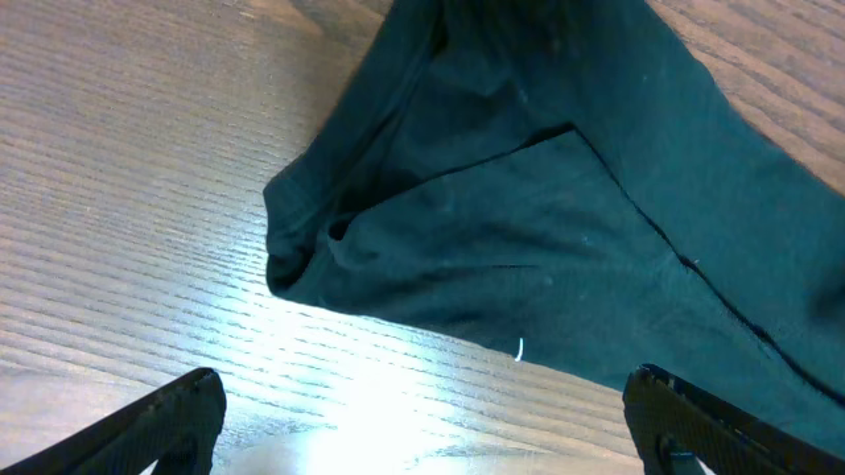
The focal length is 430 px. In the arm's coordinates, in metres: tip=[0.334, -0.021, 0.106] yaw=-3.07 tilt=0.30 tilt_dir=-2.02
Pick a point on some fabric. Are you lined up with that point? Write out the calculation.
Fabric: pixel (535, 193)
Where the gripper would land: (388, 261)
Error right in the picture ≈ 0.073 m
Error up in the picture ≈ 0.033 m
Picture right, in the arm's axes = (cos(yaw), sin(yaw)) = (cos(-3.07), sin(-3.07)) = (-0.997, -0.072)
Picture up, in the arm's axes = (-sin(yaw), cos(yaw)) = (0.072, -0.997)
Move = error right * picture right + error up * picture up = 0.073 * (-0.997, -0.072) + 0.033 * (0.072, -0.997) = (-0.070, -0.038) m
Target = tip + move = (0.334, -0.021) + (-0.070, -0.038) = (0.264, -0.059) m
Length of the move = sqrt((-0.070)^2 + (-0.038)^2) = 0.080 m
Lined up (within 0.02 m)? 0.080 >= 0.02, so no
